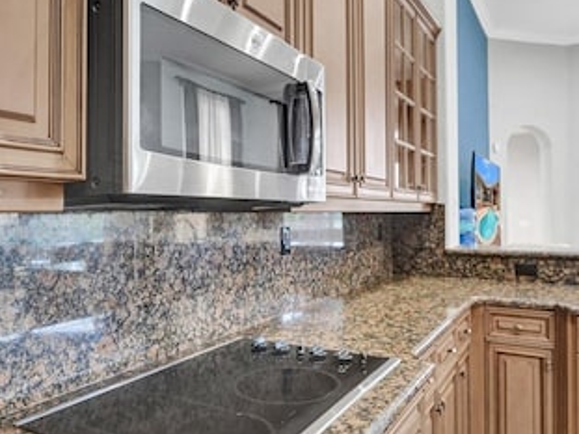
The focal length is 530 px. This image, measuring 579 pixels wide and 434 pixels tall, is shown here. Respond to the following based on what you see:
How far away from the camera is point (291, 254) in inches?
83.9

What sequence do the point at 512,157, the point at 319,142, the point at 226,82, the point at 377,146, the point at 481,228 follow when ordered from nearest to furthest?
the point at 226,82 → the point at 319,142 → the point at 377,146 → the point at 481,228 → the point at 512,157

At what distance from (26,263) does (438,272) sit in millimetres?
2516

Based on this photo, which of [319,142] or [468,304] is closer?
[319,142]

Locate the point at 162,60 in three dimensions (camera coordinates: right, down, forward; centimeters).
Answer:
(-23, -28, 94)

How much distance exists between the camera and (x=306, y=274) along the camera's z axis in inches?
88.2

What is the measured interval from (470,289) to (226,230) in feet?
4.97

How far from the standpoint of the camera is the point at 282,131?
1320mm

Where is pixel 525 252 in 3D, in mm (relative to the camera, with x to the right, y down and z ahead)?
(1320, 195, 2994)

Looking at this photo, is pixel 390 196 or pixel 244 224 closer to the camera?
pixel 244 224

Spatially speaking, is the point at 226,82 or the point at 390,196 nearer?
the point at 226,82

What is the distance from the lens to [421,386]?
146 centimetres

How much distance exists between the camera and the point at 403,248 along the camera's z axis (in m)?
3.28

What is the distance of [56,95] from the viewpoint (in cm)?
79

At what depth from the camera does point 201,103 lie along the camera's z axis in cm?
105

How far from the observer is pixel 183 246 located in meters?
1.54

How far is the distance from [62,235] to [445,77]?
2718 millimetres

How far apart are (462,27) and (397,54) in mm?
2535

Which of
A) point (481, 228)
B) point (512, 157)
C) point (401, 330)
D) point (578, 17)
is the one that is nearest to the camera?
point (401, 330)

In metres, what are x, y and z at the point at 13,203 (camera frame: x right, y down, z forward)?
(-0.40, -0.02, 0.76)

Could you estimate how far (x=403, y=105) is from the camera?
2595 mm

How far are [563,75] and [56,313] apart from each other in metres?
7.07

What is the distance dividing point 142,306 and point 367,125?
1.12 metres
